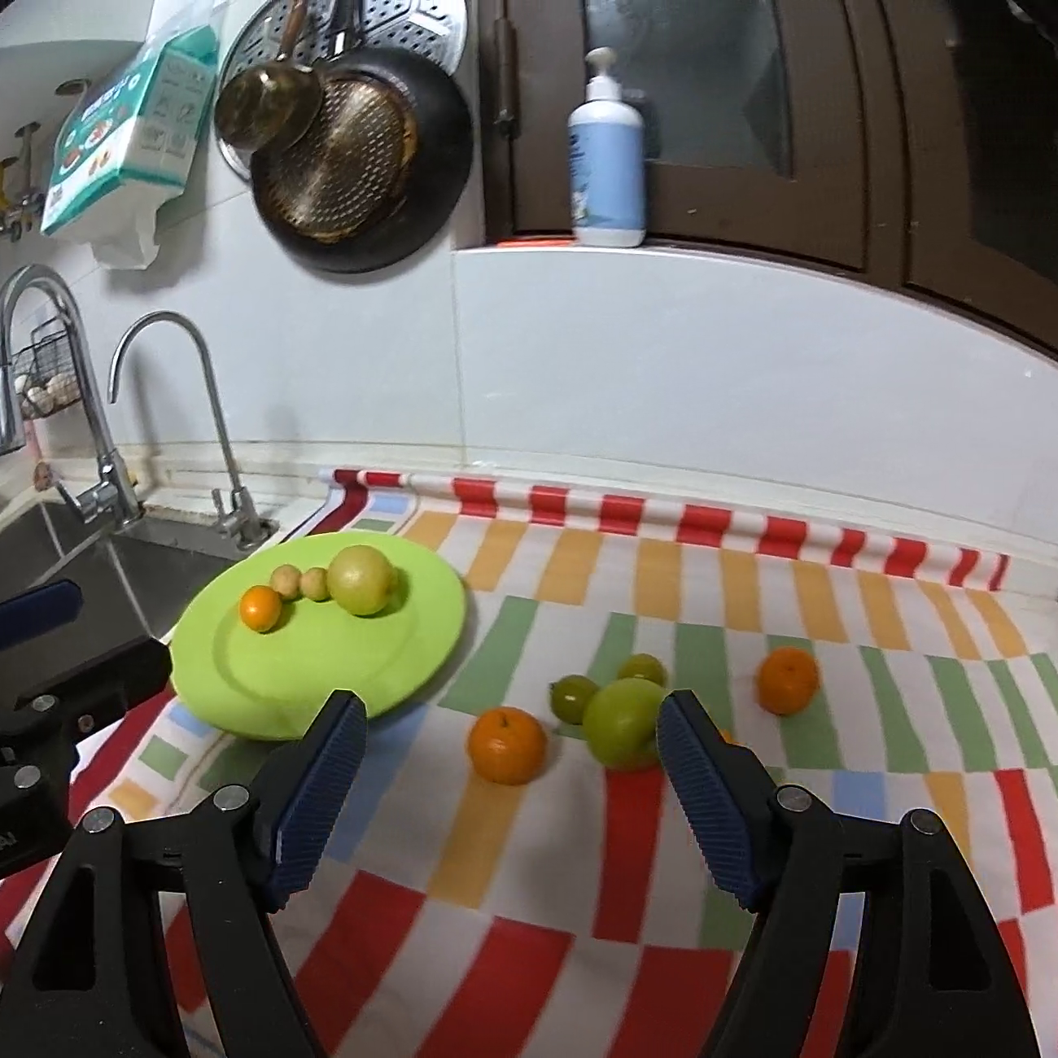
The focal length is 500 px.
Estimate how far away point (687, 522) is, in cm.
42.3
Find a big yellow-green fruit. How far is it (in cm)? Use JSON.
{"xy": [363, 580], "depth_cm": 33.1}
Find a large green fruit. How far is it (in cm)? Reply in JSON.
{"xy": [623, 721], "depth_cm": 22.9}
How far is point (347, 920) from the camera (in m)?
0.18
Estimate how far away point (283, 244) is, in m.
0.37
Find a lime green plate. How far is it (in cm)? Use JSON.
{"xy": [310, 660], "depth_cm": 31.5}
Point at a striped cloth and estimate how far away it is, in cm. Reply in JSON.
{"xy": [522, 937], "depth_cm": 17.4}
